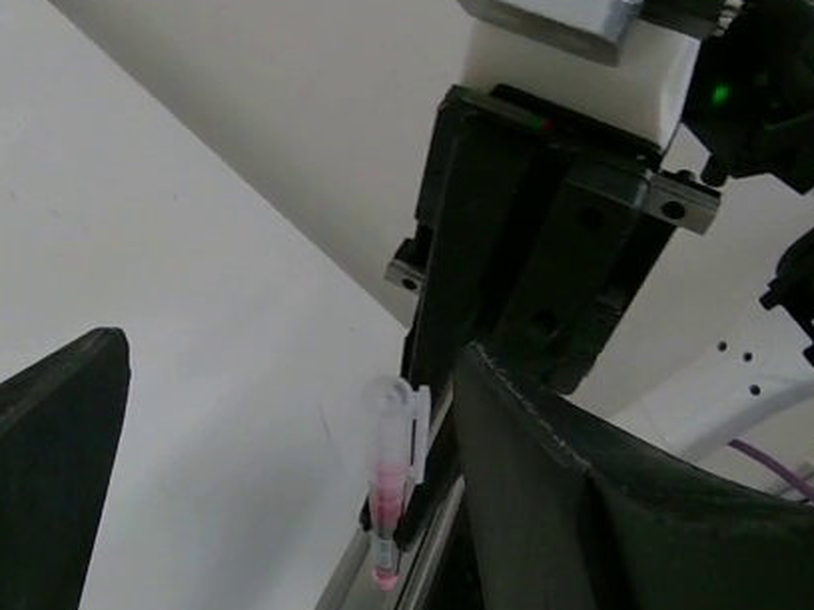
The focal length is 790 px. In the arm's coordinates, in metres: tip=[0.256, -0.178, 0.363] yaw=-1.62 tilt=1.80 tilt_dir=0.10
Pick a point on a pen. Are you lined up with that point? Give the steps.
Pen: at (388, 467)
Going straight down, the gripper lands: below the picture
Offset right in the picture ≈ 0.061 m
Offset up in the picture ≈ 0.034 m
Picture right, in the arm's axes = (cos(yaw), sin(yaw)) = (cos(-1.62), sin(-1.62)) = (-0.049, -0.999)
Picture up, in the arm's axes = (-sin(yaw), cos(yaw)) = (0.999, -0.049)
Move = offset right · picture right + offset up · picture up = 0.061 · (-0.049, -0.999) + 0.034 · (0.999, -0.049) = (0.031, -0.063) m
Goal = tip + move = (0.256, -0.178) + (0.031, -0.063) = (0.287, -0.241) m
Distance to move = √(0.031² + (-0.063)²) = 0.070 m
Lined up (within 0.02 m)? 0.070 ≥ 0.02, so no
